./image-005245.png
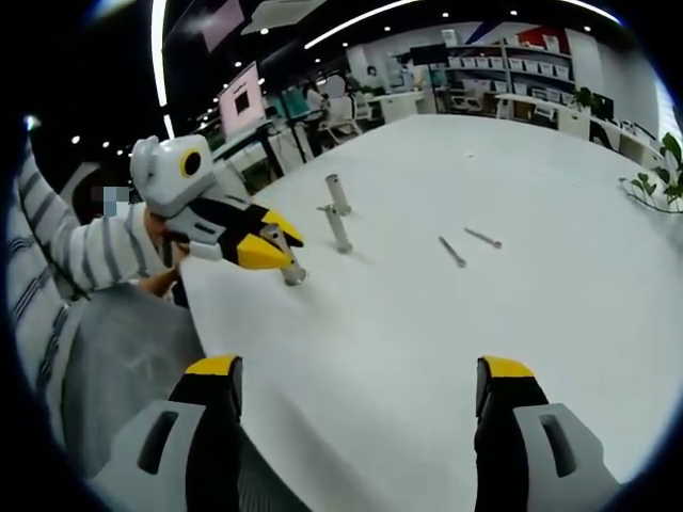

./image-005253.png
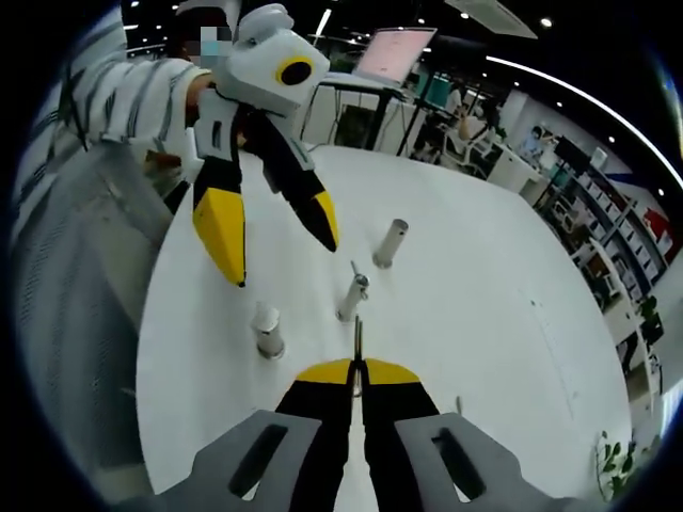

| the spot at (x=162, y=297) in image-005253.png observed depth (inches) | 6.8 |
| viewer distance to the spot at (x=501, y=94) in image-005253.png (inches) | 132.1 |
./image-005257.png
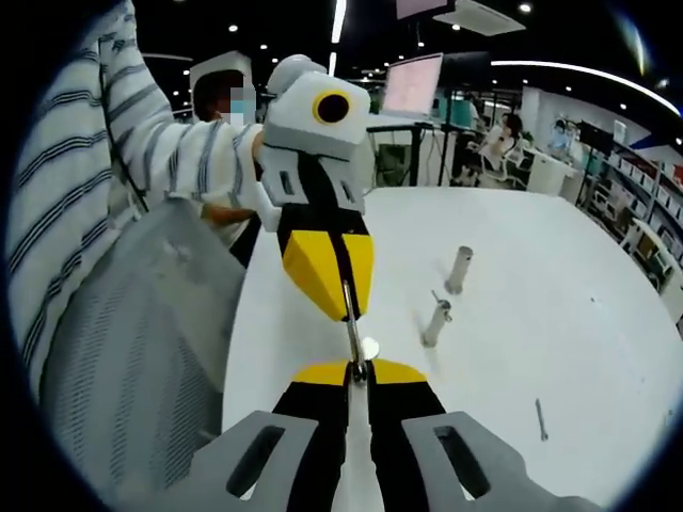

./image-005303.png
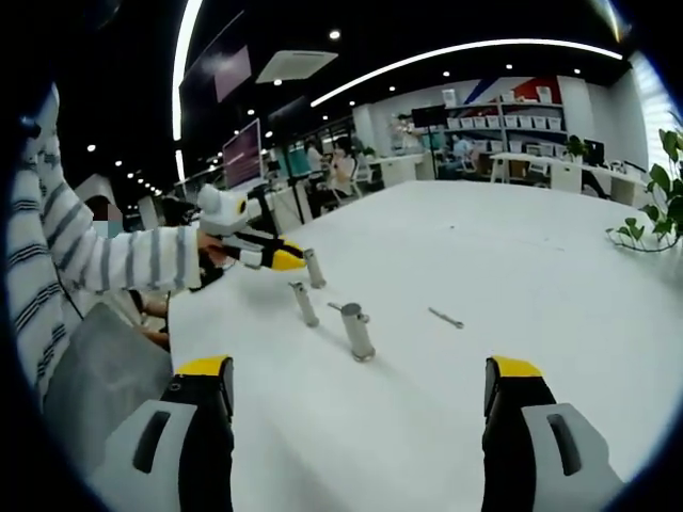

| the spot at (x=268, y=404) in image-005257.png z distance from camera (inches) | 6.7 |
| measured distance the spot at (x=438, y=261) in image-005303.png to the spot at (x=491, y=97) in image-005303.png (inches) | 220.4 |
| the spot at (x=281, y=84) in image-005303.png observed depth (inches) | 127.0 |
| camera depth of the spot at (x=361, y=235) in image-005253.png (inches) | 12.2 |
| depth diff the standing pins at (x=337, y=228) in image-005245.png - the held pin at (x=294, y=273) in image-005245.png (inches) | 2.2 |
